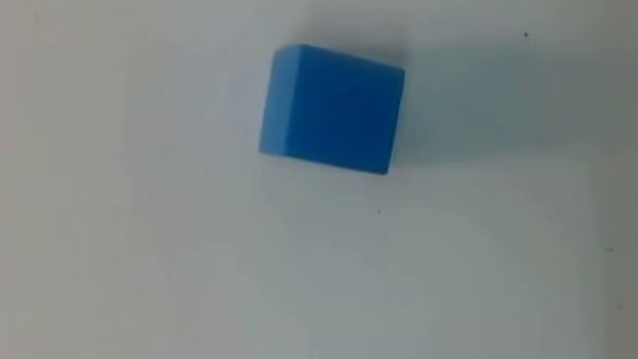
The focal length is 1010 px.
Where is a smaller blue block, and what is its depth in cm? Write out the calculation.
Pixel: (333, 110)
Endpoints: (267, 96), (399, 119)
Size in the image = √((399 - 267)² + (119 - 96)²) = 134 px
Real size ≈ 3.7 cm
Distance = focal length × real size / size in the image = 1010 × 3.7 / 134 = 27.9 cm
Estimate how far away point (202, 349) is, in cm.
28.3
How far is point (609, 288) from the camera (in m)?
0.331
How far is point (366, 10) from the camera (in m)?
0.293
